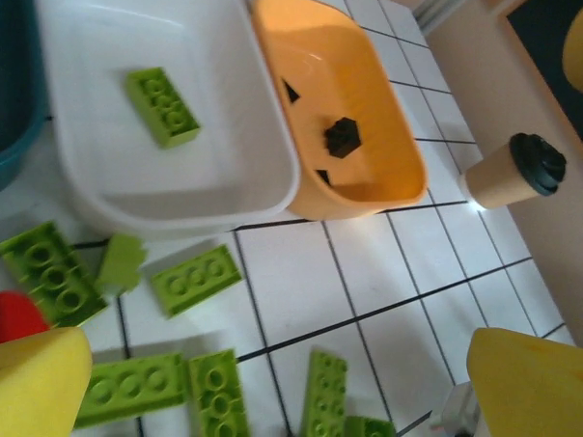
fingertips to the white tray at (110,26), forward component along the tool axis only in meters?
0.300 metres
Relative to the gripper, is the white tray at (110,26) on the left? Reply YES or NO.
YES
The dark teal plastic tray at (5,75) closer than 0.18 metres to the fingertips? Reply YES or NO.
NO
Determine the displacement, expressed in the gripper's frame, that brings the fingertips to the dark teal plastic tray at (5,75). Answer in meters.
left 0.190 metres, up 0.037 metres and forward 0.209 metres
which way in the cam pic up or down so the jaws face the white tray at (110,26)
up
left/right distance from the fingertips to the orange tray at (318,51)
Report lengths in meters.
right 0.052 metres
